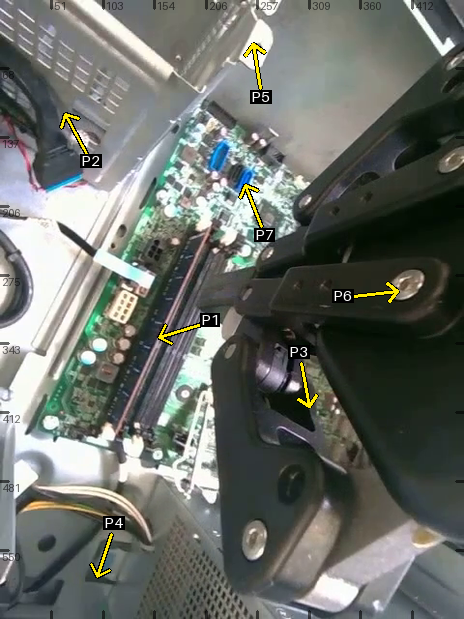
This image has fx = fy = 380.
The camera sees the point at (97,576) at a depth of 0.248 m.
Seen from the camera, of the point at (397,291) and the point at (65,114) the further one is the point at (65,114).
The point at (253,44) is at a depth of 0.121 m.
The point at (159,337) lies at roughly 0.224 m from the camera.
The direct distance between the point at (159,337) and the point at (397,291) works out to 0.177 m.
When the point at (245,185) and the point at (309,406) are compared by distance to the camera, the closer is the point at (309,406).
